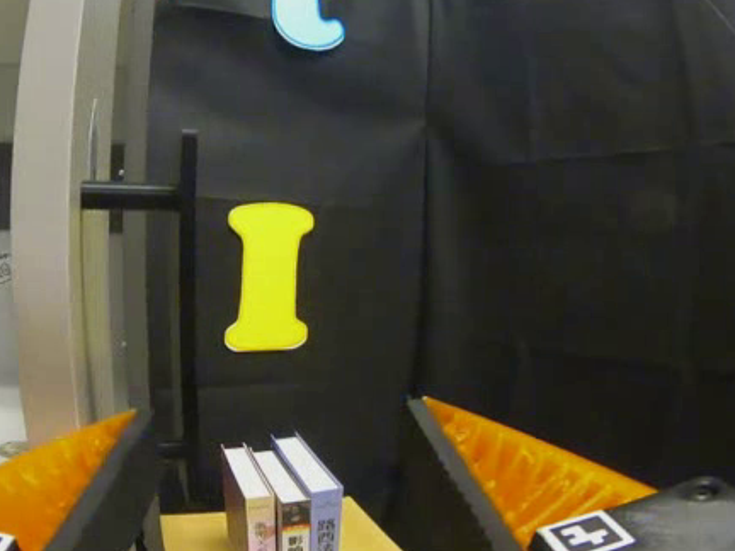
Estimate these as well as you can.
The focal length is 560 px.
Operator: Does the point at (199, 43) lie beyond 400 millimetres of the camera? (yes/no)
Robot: Yes.
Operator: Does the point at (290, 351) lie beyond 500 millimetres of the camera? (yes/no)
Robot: Yes.
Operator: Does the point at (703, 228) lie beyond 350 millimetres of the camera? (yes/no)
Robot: Yes.
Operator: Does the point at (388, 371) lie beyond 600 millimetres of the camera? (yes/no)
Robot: Yes.
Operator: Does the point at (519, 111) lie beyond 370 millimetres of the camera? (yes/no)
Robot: Yes.
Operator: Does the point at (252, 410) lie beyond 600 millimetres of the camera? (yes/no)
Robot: Yes.
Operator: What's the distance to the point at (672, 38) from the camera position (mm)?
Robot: 654 millimetres.
